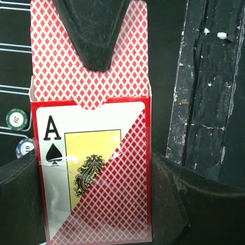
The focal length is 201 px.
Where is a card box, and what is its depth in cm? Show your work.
Pixel: (92, 173)
Edge pixels: (34, 122), (151, 122)
Apparent span = 151 - 34 = 117 px
True span ≈ 6.5 cm
Distance = focal length * true span / apparent span = 201 * 6.5 / 117 = 11.2 cm
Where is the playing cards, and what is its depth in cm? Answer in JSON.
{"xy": [56, 66], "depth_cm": 10.6}
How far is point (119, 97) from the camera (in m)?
0.11
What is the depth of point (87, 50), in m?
0.10
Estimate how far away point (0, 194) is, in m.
0.07
